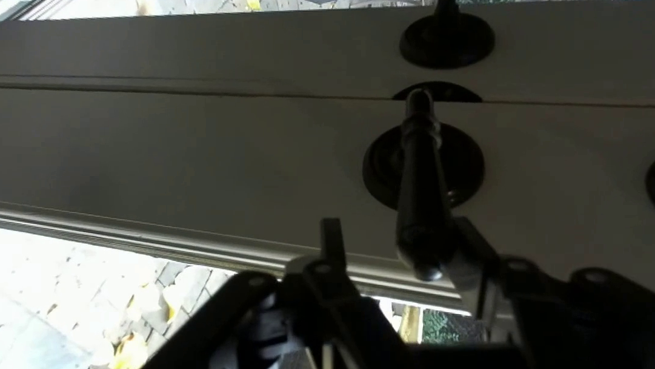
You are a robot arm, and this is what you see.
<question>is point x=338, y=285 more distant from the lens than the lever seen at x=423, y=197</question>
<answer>Nope</answer>
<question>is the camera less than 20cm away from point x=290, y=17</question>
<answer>Nope</answer>
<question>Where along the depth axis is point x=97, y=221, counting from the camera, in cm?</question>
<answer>27.7cm</answer>
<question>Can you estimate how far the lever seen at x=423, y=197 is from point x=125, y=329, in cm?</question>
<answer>169.1cm</answer>
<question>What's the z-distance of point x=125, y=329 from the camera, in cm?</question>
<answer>158.2cm</answer>
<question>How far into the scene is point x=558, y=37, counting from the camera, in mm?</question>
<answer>326mm</answer>
